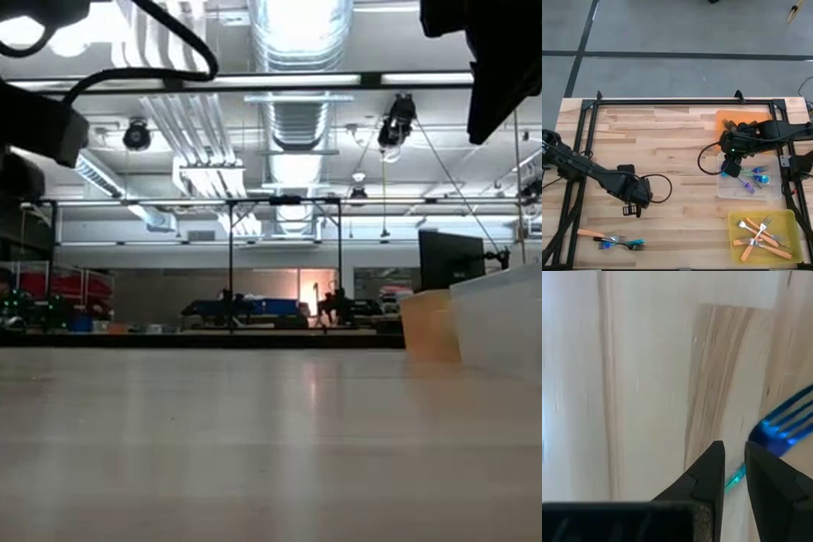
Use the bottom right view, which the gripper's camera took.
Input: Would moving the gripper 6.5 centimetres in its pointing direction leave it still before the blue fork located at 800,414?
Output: no
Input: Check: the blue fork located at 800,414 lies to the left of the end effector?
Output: no
